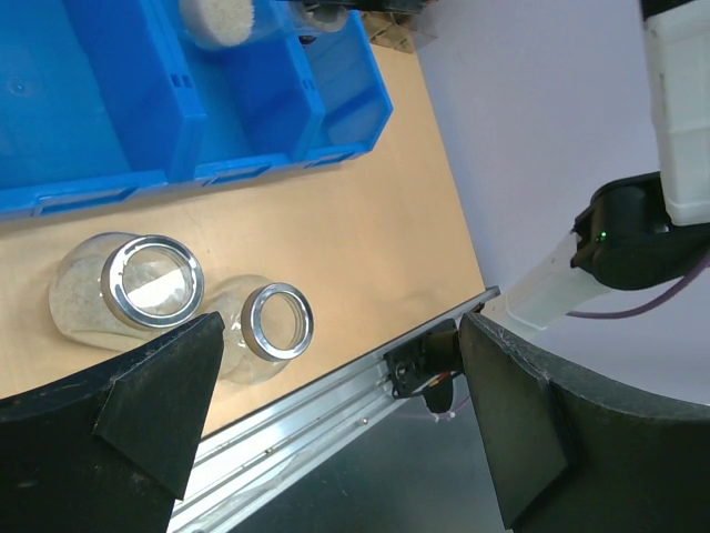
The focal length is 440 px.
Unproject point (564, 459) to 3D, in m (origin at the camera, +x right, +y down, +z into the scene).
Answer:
(0.036, 0.033, 0.076)

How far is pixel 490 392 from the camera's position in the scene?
4.63 inches

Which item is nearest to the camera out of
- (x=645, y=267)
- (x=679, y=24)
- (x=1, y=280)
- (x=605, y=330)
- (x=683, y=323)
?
(x=679, y=24)

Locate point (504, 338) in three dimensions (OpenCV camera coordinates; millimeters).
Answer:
(39, 17, 115)

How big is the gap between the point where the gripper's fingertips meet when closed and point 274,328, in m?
0.245

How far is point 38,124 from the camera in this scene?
36.0 cm

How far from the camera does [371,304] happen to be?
630 mm

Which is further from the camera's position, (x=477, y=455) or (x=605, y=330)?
(x=605, y=330)

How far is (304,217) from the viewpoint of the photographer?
566 millimetres

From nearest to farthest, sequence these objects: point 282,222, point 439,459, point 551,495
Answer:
point 551,495 < point 282,222 < point 439,459

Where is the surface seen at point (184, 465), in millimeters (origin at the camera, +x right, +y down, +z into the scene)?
(-48, 53, 118)

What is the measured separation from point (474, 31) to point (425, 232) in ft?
1.369

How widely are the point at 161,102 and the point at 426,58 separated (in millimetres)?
704

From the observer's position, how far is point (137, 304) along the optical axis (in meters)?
0.296

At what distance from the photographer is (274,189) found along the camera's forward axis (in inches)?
21.20

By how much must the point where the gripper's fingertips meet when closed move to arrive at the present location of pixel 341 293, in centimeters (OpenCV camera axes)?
(-1.7, 1.2, 43.8)

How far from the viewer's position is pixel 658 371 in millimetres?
765

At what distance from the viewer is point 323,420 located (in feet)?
1.725

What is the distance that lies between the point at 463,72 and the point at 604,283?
61.5 cm

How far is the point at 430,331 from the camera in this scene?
700 millimetres

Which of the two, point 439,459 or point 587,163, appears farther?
point 587,163

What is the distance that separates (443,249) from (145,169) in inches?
21.58

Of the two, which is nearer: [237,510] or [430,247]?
[237,510]

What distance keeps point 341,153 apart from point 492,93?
44.0 centimetres

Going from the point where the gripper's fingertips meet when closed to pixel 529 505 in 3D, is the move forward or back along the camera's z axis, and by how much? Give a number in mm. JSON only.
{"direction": "back", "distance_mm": 57}

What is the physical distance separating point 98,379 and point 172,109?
1.019ft

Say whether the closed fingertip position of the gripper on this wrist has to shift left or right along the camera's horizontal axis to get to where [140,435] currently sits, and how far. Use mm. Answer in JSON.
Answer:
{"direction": "left", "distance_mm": 42}
